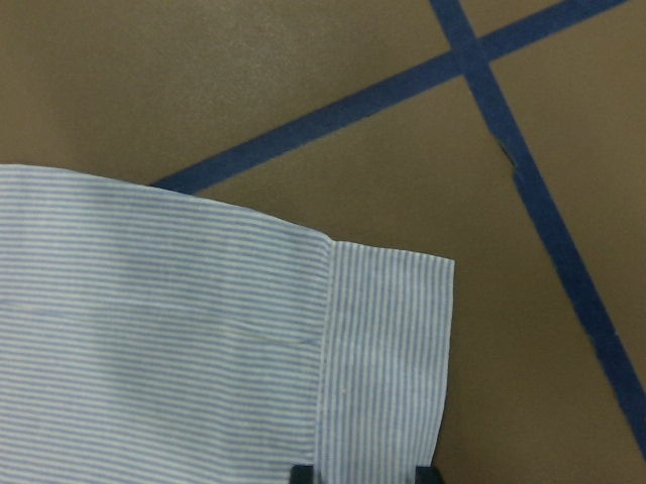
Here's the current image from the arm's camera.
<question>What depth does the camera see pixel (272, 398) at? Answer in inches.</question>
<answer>approximately 6.4 inches</answer>
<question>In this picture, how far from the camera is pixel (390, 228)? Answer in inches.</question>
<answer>approximately 6.8 inches</answer>
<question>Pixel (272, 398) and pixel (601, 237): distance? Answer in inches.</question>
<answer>approximately 5.1 inches</answer>
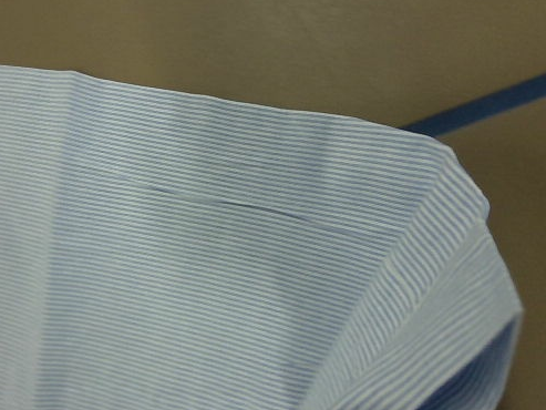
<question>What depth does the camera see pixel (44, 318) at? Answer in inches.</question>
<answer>approximately 10.7 inches</answer>
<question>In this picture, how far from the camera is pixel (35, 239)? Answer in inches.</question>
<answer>approximately 10.9 inches</answer>
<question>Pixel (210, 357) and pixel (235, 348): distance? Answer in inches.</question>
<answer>approximately 0.5 inches</answer>
